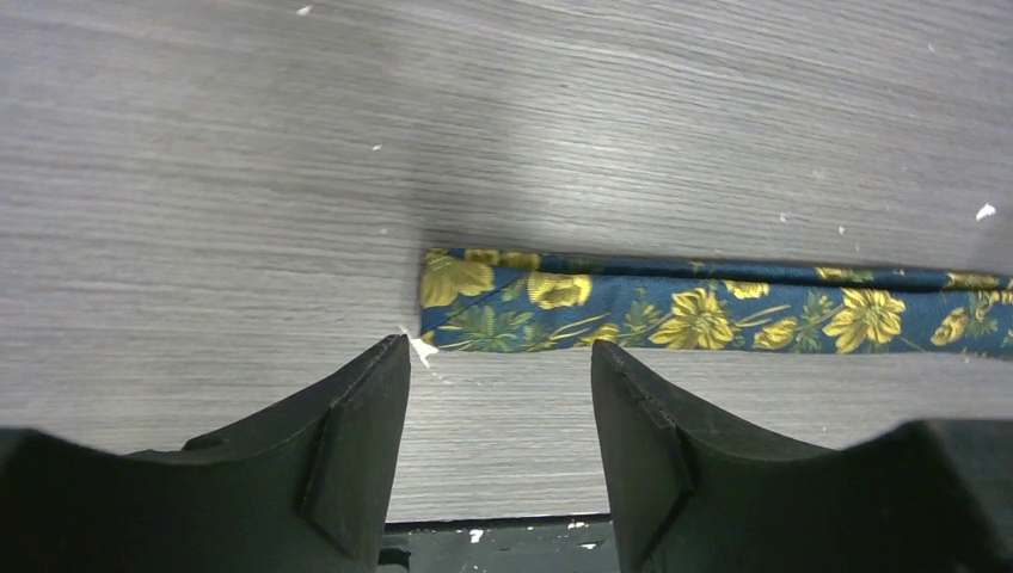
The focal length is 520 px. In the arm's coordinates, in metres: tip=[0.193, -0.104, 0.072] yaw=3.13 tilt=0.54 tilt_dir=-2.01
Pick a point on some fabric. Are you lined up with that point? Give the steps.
Fabric: pixel (508, 301)
Spot straight below the gripper: (472, 297)
Gap right in the image ≈ 0.013 m
Gap up in the image ≈ -0.002 m
Image right, in the arm's axes = (cos(yaw), sin(yaw)) = (cos(3.13), sin(3.13)) = (-1.000, 0.012)
Image up, in the arm's axes = (-sin(yaw), cos(yaw)) = (-0.012, -1.000)
Move = gap right × image right + gap up × image up = 0.013 × (-1.000, 0.012) + (-0.002) × (-0.012, -1.000) = (-0.013, 0.002) m
New position = tip + move = (0.193, -0.104) + (-0.013, 0.002) = (0.180, -0.102) m
Distance to move = √((-0.013)² + 0.002²) = 0.013 m
Lined up (within 0.02 m)? 0.013 < 0.02, so yes
